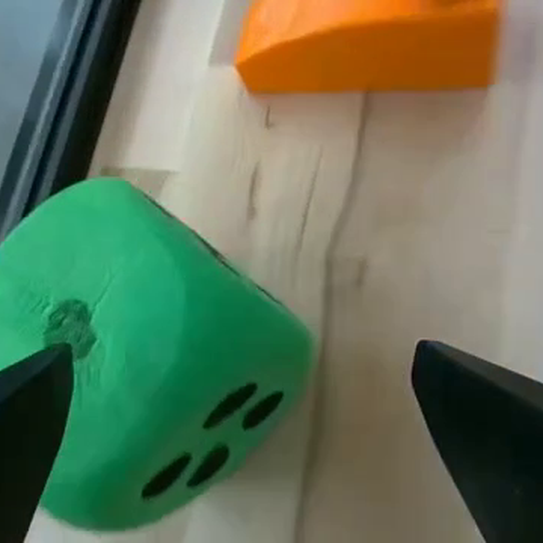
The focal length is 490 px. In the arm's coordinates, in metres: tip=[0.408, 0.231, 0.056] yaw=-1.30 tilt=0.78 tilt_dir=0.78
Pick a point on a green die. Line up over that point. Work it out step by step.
Green die: pixel (130, 355)
Going straight down, the gripper lands at: (247, 361)
Offset right in the picture ~ -0.021 m
Offset up in the picture ~ 0.001 m
Picture right, in the arm's axes = (cos(yaw), sin(yaw)) = (cos(-1.30), sin(-1.30)) = (0.267, -0.964)
Picture up, in the arm's axes = (-sin(yaw), cos(yaw)) = (0.964, 0.267)
Move = offset right * picture right + offset up * picture up = -0.021 * (0.267, -0.964) + 0.001 * (0.964, 0.267) = (-0.005, 0.021) m
New position = tip + move = (0.408, 0.231) + (-0.005, 0.021) = (0.403, 0.252) m
Length of the move = sqrt((-0.005)**2 + 0.021**2) = 0.022 m
Lined up to begin with (within 0.02 m)? 0.022 >= 0.02, so no
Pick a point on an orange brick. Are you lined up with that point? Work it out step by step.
Orange brick: pixel (365, 42)
Going straight down, the gripper lands at: (247, 361)
Offset right in the picture ~ 0.031 m
Offset up in the picture ~ 0.108 m
Picture right, in the arm's axes = (cos(yaw), sin(yaw)) = (cos(-1.30), sin(-1.30)) = (0.267, -0.964)
Picture up, in the arm's axes = (-sin(yaw), cos(yaw)) = (0.964, 0.267)
Move = offset right * picture right + offset up * picture up = 0.031 * (0.267, -0.964) + 0.108 * (0.964, 0.267) = (0.112, -0.001) m
New position = tip + move = (0.408, 0.231) + (0.112, -0.001) = (0.520, 0.230) m
Length of the move = sqrt(0.112**2 + (-0.001)**2) = 0.112 m
Lined up (within 0.02 m)? 0.112 >= 0.02, so no
